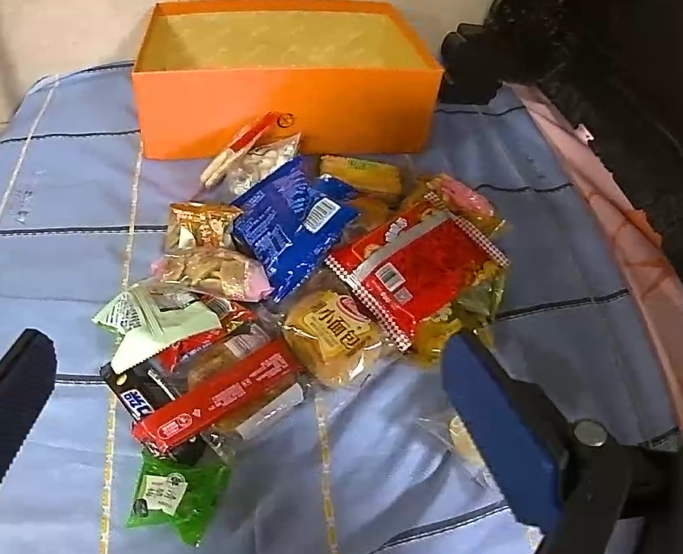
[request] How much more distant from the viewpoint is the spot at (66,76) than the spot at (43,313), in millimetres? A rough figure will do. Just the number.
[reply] 206
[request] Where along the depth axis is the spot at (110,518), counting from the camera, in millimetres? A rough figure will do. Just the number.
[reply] 258
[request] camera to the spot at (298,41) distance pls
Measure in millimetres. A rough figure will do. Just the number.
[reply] 565
